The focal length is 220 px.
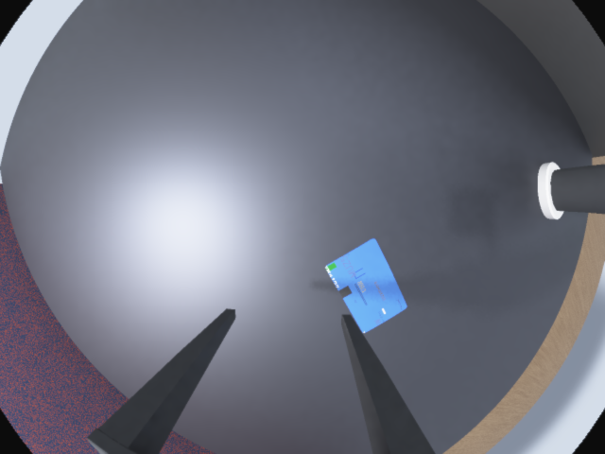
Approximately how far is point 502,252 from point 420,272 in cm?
13.5

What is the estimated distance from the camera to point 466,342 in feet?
0.671

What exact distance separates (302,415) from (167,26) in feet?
1.909

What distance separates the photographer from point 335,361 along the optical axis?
0.681 ft

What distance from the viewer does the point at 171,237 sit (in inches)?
7.92

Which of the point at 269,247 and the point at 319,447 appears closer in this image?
the point at 269,247

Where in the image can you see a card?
(367, 286)

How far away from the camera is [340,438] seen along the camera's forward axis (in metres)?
0.219

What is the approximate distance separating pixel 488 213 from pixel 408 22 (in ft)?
0.887

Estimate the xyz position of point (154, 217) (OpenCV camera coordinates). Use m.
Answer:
(-0.160, -0.011, 0.200)

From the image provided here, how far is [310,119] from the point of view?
0.191m

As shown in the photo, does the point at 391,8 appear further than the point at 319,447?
No

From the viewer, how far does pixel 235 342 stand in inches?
8.18

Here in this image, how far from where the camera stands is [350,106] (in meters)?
0.189

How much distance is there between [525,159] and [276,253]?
14.30 inches

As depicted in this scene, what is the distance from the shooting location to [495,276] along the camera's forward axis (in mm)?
198

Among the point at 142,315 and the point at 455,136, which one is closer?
the point at 455,136

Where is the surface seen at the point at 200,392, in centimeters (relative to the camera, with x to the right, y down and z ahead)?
(-13.8, 22.4, 21.6)
